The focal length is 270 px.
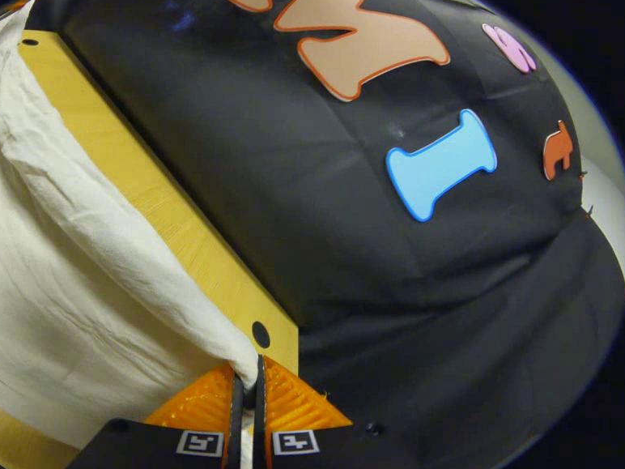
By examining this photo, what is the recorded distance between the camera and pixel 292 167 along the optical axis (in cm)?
44.5

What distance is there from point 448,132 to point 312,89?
285mm

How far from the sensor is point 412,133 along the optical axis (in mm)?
436

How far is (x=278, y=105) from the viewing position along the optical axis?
39.3 centimetres

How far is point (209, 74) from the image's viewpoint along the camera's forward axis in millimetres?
354

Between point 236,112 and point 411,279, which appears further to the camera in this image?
point 411,279

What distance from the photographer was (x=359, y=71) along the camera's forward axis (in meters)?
0.370

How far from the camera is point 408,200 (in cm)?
49.5

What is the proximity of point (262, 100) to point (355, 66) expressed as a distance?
7.23 inches

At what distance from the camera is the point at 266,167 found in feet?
1.449

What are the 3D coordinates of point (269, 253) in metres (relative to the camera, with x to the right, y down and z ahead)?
(-0.087, 0.044, 0.531)

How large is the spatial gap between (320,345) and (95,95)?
0.879 metres

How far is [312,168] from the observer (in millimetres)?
448

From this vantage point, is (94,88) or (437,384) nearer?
(94,88)

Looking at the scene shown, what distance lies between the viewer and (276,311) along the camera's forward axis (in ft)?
1.862

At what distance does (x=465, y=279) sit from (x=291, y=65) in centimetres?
71.4

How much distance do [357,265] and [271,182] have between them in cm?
26.4

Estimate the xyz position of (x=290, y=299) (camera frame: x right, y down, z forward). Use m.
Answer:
(-0.049, 0.174, 0.599)

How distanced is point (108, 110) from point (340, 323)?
0.788 meters

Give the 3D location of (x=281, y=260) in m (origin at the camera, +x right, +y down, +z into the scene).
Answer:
(-0.065, 0.062, 0.540)

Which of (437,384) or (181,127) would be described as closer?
(181,127)
